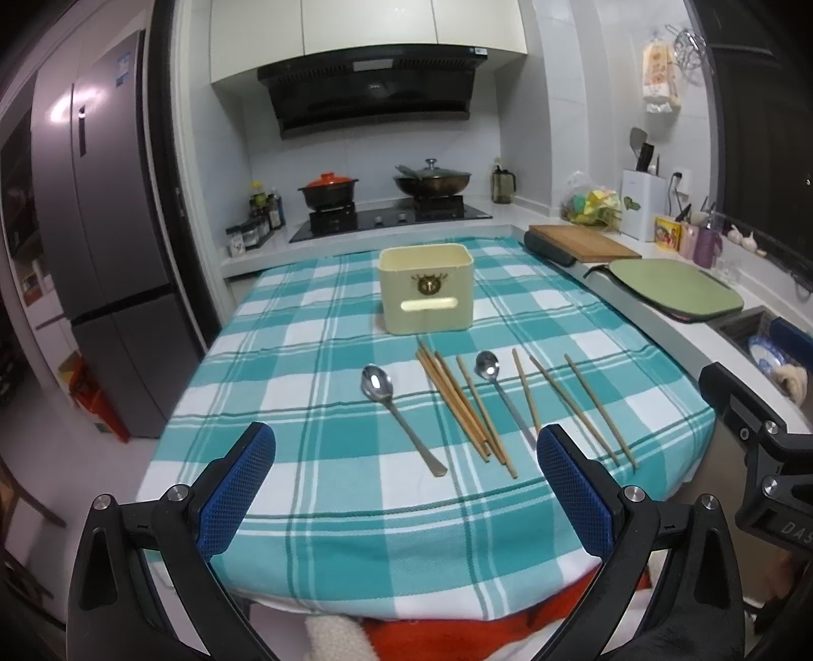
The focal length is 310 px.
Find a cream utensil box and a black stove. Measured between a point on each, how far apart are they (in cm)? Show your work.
Cream utensil box: pixel (427, 283), depth ≈ 50.3 cm
Black stove: pixel (334, 221), depth ≈ 116.4 cm
Difference across the image ≈ 48.4 cm
Depth difference = 116.4 - 50.3 = 66.1 cm
Total distance = √(difference across the image² + depth difference²) = √(48.4² + 66.1²) = 81.9 cm
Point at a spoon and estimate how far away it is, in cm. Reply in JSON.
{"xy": [376, 384], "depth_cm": 42.5}
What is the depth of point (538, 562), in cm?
21.0
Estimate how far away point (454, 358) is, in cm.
48.8
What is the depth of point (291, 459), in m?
0.341
